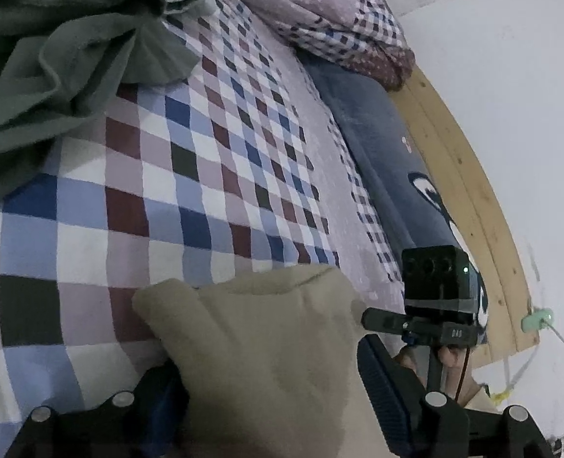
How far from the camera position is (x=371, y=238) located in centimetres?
62.2

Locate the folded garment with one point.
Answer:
(264, 363)

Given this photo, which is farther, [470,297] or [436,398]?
[470,297]

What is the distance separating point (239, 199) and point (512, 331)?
3.272ft

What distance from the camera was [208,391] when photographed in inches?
3.51

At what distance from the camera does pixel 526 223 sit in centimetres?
80.0

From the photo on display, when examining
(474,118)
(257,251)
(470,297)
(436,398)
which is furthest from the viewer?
(474,118)

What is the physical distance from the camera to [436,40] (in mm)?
1032

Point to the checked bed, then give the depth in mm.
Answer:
[97, 226], 112 mm

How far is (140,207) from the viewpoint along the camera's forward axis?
0.14 meters

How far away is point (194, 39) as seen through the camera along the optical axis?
266mm

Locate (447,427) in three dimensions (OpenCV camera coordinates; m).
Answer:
(0.044, 0.050, 0.056)

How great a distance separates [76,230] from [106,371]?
2.26 inches

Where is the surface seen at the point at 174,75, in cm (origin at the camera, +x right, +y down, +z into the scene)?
(-8.0, -12.0, 19.8)

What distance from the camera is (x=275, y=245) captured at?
25.6cm

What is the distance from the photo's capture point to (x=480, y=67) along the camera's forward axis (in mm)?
923

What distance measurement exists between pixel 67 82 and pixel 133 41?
0.166 feet

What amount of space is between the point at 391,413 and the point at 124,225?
0.433ft

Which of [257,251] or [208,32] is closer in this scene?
[257,251]
